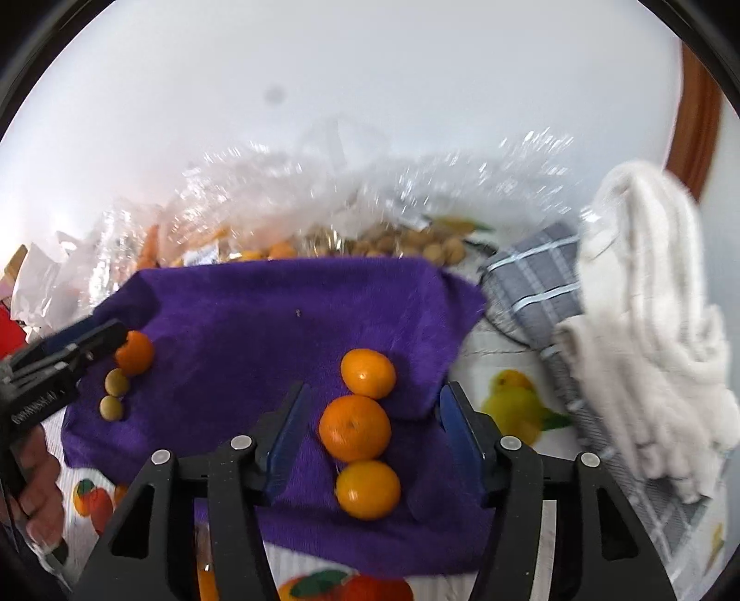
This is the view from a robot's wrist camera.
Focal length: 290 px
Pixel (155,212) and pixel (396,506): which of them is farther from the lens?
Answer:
Pixel (155,212).
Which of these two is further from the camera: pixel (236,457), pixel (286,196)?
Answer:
Pixel (286,196).
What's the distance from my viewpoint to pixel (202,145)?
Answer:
Approx. 10.1 inches.
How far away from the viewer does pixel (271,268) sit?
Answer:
Approx. 9.4 inches.
